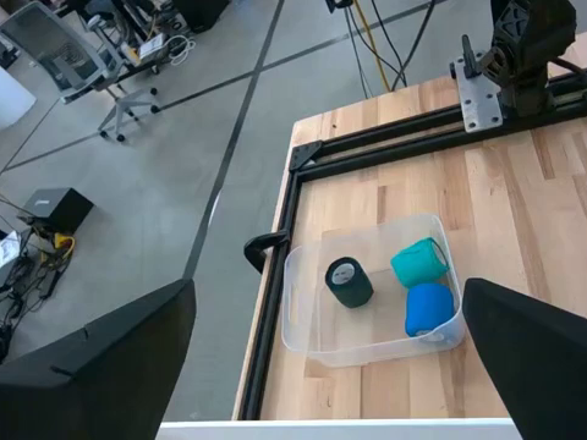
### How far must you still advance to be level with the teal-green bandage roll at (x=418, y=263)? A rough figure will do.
Around 316 millimetres.

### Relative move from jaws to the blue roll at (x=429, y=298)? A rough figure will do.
Right by 135 millimetres, down by 168 millimetres, forward by 280 millimetres.

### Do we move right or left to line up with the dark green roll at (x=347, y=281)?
Right.

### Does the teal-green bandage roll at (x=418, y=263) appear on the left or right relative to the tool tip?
Right.

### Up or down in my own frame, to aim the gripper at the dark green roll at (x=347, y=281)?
Down.

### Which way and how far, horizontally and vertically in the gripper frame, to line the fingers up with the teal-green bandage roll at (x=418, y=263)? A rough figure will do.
Right by 130 millimetres, down by 143 millimetres.

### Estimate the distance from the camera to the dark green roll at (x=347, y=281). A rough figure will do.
Around 467 millimetres.

